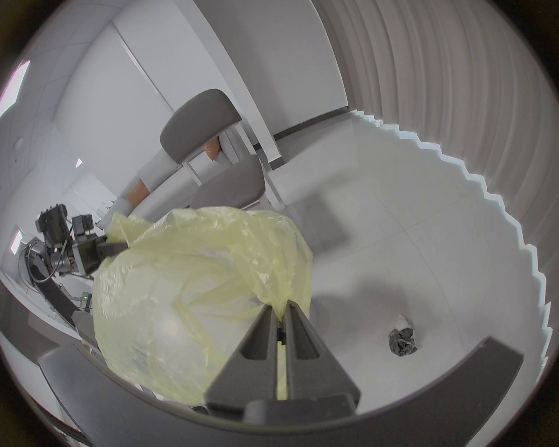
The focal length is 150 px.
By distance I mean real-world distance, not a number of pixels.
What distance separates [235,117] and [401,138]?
1.32 meters

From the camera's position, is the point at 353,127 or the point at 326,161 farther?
the point at 353,127

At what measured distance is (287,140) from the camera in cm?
171.4

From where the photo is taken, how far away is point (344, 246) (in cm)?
68.2

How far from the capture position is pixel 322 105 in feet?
5.06

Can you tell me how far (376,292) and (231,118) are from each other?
0.94 m

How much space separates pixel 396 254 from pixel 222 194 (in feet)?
2.51

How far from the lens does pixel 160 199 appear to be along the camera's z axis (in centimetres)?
137.5

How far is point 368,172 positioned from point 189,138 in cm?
105.9

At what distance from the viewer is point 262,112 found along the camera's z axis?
5.075ft

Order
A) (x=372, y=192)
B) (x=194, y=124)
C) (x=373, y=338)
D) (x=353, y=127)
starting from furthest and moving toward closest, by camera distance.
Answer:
(x=353, y=127) → (x=372, y=192) → (x=194, y=124) → (x=373, y=338)

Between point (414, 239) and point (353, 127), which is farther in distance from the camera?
point (353, 127)

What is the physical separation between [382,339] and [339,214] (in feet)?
2.03

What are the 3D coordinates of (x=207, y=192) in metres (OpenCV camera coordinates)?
(-0.316, -0.137, 0.617)

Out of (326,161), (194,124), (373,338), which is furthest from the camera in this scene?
(326,161)

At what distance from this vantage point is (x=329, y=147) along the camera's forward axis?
4.106ft

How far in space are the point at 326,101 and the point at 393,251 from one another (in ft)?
6.25

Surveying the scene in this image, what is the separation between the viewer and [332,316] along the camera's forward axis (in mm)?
528

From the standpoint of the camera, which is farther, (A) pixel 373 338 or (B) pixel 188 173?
(B) pixel 188 173

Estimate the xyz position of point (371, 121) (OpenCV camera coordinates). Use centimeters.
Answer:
(101.2, -113.3, 129.9)

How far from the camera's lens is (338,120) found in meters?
1.58

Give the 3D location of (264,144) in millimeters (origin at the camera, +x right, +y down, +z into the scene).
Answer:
(-131, -690, 1209)

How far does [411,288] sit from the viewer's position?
0.45 m
